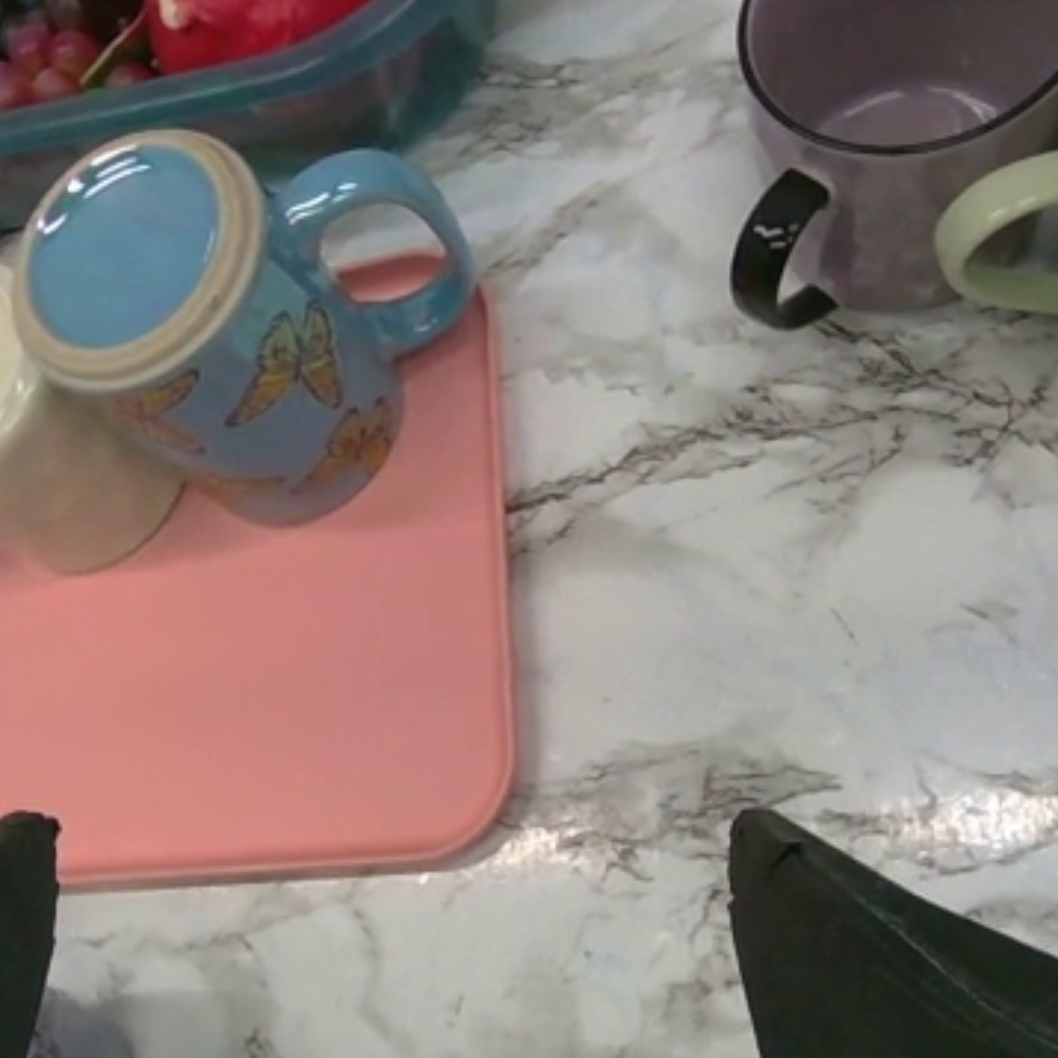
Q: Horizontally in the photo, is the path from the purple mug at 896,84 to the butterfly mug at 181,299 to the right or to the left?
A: left
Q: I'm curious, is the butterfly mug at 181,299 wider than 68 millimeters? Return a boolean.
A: true
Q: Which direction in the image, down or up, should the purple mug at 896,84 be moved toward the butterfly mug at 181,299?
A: down
